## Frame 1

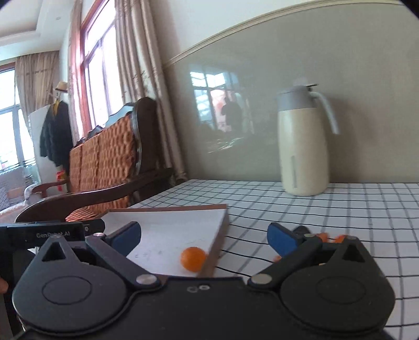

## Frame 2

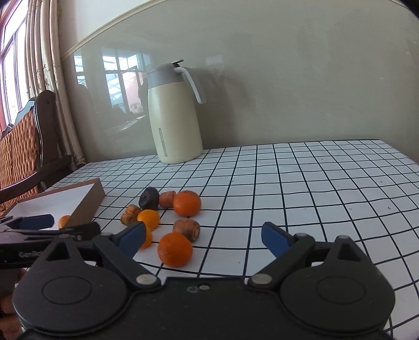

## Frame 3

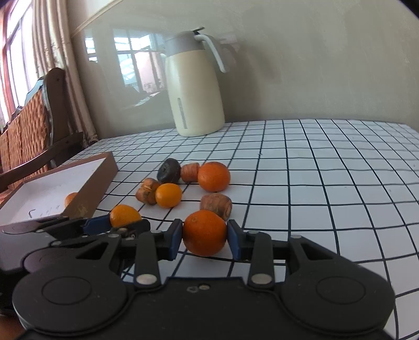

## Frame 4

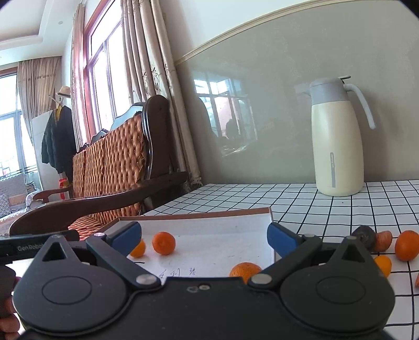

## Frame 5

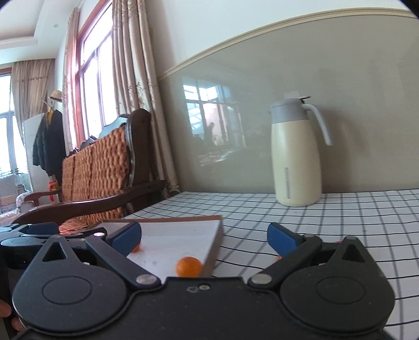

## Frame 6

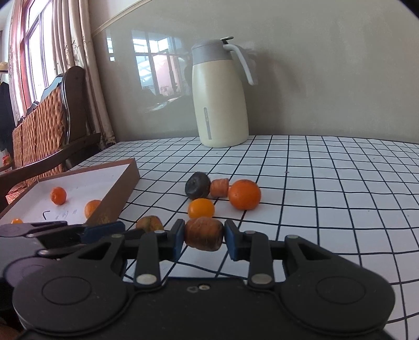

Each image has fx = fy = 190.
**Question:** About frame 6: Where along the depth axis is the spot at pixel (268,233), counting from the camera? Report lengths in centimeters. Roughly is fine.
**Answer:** The camera is separated from the spot at pixel (268,233) by 21cm.

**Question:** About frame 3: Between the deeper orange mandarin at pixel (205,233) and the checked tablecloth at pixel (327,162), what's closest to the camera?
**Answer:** Between the deeper orange mandarin at pixel (205,233) and the checked tablecloth at pixel (327,162), the lens is nearest to the deeper orange mandarin.

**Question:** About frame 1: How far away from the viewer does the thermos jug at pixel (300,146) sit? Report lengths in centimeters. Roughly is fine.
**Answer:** Seen from the camera, the thermos jug at pixel (300,146) lies at a depth of 42cm.

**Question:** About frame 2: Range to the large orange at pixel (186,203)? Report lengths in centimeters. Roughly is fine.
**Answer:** The distance from the camera to the large orange at pixel (186,203) is 28cm.

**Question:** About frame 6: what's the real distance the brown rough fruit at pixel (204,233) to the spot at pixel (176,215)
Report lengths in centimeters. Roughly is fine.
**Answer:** The direct distance between the brown rough fruit at pixel (204,233) and the spot at pixel (176,215) works out to 15cm.

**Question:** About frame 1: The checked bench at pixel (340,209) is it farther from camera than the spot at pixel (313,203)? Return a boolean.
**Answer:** False

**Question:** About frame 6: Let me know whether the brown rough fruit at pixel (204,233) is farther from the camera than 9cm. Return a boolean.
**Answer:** True

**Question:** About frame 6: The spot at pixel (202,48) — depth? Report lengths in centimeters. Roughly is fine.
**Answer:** The spot at pixel (202,48) has a depth from the camera of 39cm.

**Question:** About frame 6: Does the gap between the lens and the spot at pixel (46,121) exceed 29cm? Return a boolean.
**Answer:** True

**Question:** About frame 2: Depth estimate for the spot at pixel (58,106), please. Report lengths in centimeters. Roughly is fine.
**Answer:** The spot at pixel (58,106) sits 67cm from the camera.

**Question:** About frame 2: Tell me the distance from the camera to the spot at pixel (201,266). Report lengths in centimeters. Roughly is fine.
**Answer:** The range from the camera to the spot at pixel (201,266) is 20cm.

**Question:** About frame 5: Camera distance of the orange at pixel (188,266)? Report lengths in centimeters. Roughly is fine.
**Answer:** The orange at pixel (188,266) appears at a camera distance of 26cm.

